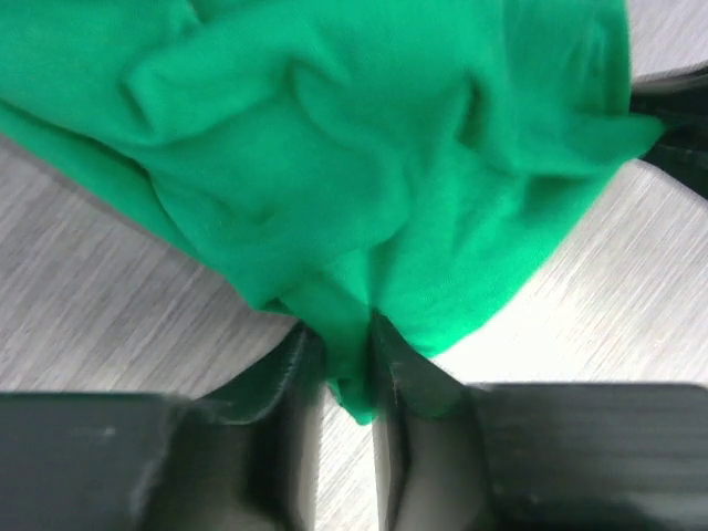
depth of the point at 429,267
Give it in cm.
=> about 13.4 centimeters
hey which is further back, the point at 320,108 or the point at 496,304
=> the point at 496,304
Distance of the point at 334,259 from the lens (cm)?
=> about 12.2 centimeters
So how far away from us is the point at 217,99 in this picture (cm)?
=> about 10.7 centimeters
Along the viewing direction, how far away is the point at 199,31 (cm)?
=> about 10.0 centimeters
